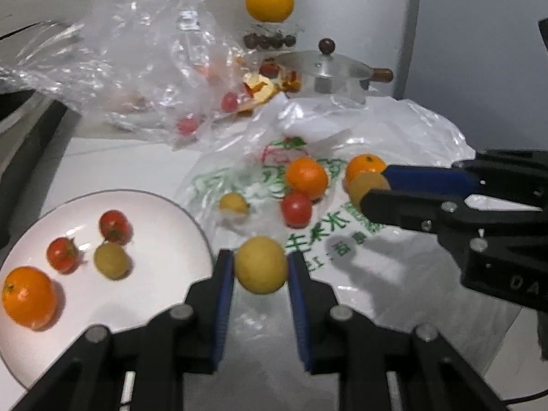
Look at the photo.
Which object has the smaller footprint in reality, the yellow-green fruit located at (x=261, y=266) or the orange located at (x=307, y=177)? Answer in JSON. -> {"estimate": "yellow-green fruit"}
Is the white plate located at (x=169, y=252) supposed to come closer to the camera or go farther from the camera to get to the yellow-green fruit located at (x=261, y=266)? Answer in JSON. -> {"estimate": "closer"}
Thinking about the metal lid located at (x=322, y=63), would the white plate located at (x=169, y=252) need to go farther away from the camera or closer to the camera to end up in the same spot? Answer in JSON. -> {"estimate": "farther"}
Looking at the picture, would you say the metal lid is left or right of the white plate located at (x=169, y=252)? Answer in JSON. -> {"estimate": "right"}
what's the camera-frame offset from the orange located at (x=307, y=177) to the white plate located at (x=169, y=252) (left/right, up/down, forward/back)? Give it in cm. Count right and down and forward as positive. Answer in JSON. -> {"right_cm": -10.9, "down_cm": 5.7, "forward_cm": -4.2}
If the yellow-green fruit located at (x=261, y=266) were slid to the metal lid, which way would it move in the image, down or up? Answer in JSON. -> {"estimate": "up"}
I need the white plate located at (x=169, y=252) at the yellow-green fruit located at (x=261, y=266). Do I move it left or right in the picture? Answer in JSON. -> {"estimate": "right"}
